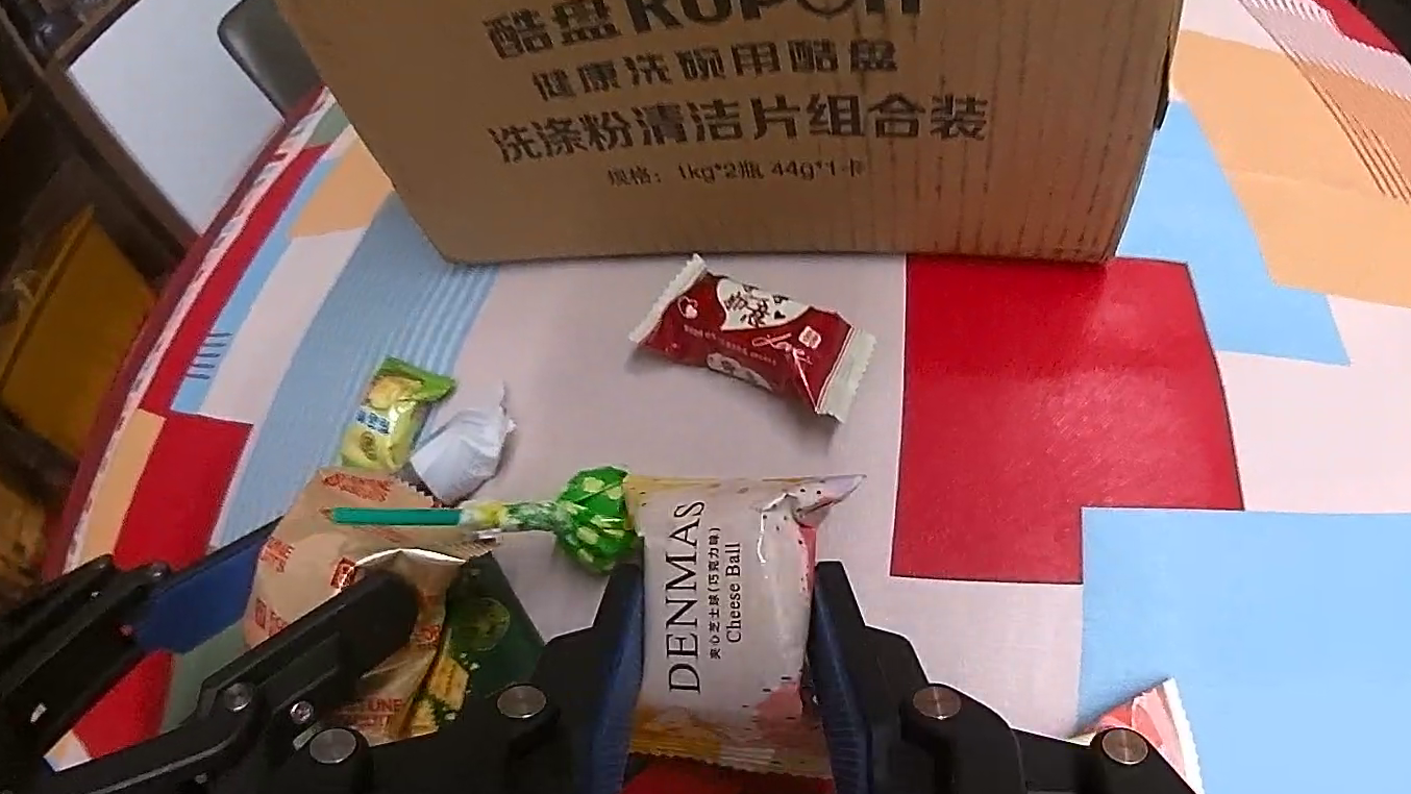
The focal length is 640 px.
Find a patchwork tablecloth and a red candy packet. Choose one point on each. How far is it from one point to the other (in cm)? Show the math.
Patchwork tablecloth: pixel (1049, 420), depth ≈ 14.9 cm
Red candy packet: pixel (753, 341), depth ≈ 15.7 cm
Difference across the image ≈ 7.8 cm
Depth difference = 15.7 − 14.9 = 0.8 cm
Straight-line distance = √(difference across the image² + depth difference²) = √(7.8² + 0.8²) = 7.8 cm
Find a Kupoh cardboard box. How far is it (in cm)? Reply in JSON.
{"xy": [747, 35], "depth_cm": 12.4}
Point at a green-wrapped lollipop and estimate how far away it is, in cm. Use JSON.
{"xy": [592, 518], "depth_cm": 14.0}
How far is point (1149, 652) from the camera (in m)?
0.115
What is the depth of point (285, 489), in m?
0.193
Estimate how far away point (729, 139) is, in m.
0.152
